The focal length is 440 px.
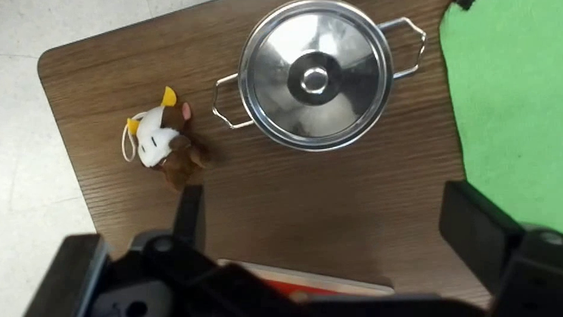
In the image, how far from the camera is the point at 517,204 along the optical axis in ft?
1.056

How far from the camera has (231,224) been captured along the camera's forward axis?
36.1cm

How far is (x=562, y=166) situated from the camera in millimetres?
308

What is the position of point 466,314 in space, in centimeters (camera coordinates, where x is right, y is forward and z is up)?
(3.8, 9.4, -3.2)

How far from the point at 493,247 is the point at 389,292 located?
0.235 meters

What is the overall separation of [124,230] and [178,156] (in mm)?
105

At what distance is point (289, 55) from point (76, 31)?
0.918 metres

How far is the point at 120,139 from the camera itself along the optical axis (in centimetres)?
35.0

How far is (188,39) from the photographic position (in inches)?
12.63

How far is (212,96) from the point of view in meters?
0.332

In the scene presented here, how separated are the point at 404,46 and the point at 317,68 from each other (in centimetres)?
6.3

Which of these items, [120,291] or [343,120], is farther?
[343,120]

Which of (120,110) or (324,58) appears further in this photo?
(120,110)

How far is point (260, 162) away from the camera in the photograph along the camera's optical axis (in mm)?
343

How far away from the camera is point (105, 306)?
103 mm

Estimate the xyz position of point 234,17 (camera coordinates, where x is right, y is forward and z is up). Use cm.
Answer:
(-3.4, 31.3, 10.2)

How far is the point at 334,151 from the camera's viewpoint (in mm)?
334

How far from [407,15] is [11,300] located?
1.462m

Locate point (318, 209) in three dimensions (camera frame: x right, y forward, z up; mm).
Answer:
(29, 349, -40)

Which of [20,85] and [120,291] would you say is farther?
[20,85]

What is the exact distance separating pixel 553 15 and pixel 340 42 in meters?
0.128

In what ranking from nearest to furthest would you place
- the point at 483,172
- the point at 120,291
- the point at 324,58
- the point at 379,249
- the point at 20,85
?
the point at 120,291, the point at 324,58, the point at 483,172, the point at 379,249, the point at 20,85

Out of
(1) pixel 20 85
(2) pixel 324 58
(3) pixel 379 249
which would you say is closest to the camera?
(2) pixel 324 58
